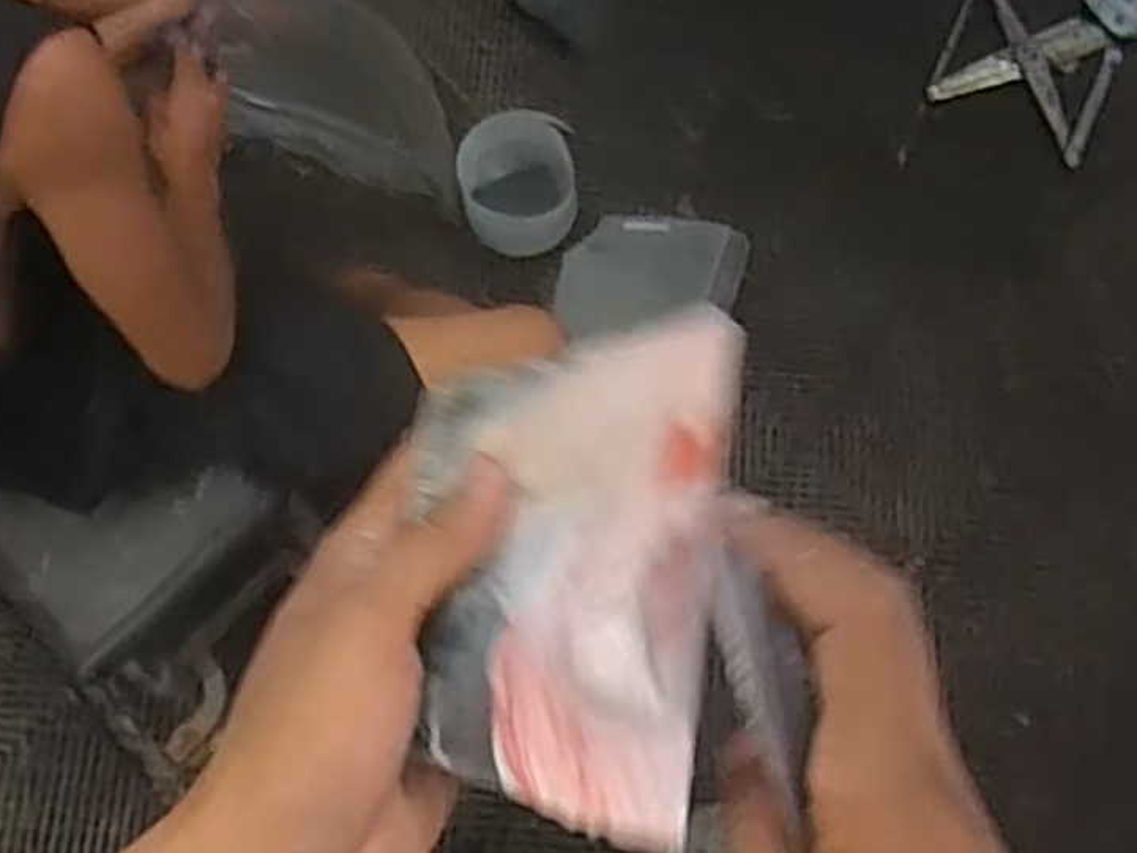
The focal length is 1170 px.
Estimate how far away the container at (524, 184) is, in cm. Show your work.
Endpoints: (516, 108), (516, 259)
Physical size ≈ 19.6 cm
Apparent size = 259 − 108 = 151 px
Depth = focal length × physical size / apparent size = 1170 × 19.6 / 151 = 151.9 cm
